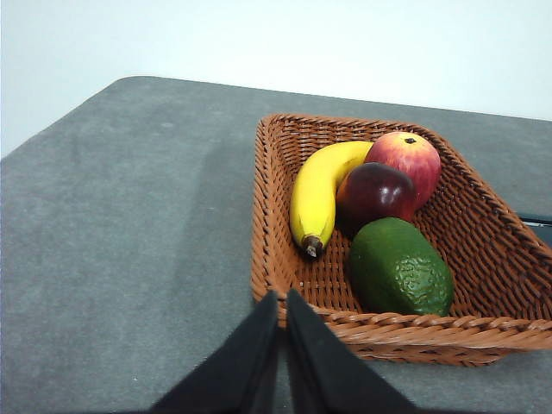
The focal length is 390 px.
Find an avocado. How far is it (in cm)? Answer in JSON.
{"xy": [399, 275], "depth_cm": 23.7}
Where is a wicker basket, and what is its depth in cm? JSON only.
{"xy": [497, 259], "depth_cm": 28.2}
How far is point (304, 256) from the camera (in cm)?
30.5
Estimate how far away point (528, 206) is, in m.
0.441
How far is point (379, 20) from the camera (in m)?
0.651
